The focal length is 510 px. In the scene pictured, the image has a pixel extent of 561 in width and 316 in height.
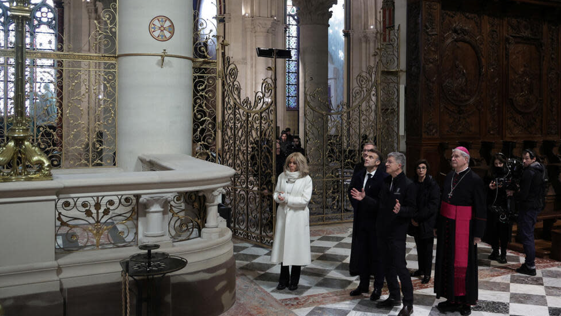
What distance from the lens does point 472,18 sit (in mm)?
9971

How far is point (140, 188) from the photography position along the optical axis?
4633mm

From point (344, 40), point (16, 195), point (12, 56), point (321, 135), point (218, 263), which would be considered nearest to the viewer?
point (16, 195)

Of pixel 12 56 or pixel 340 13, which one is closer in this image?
pixel 12 56

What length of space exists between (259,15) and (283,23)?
2.04 meters

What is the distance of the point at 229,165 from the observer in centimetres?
880

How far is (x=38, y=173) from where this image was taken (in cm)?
434

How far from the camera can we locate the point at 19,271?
4102 millimetres

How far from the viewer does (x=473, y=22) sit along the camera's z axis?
9979 millimetres

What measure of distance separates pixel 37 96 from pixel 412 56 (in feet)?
21.4

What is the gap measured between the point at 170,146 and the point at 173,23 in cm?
174

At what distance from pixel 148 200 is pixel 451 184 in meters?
2.97

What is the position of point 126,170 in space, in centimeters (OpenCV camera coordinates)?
(-215, 18, 716)

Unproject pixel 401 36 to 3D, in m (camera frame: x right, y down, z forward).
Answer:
(2.34, -2.36, 9.92)

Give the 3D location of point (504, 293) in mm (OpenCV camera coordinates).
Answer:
(2564, 1548, 5850)

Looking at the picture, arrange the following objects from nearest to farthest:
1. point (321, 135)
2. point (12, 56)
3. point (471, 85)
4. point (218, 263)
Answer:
1. point (218, 263)
2. point (12, 56)
3. point (471, 85)
4. point (321, 135)

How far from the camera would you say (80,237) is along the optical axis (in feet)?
20.7

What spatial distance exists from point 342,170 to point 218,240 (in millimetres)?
5247

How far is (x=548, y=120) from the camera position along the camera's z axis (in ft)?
36.2

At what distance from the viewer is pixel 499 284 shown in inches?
243

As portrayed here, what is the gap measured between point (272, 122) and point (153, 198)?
3324 mm

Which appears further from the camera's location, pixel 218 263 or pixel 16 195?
pixel 218 263

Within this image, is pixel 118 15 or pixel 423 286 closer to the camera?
pixel 423 286
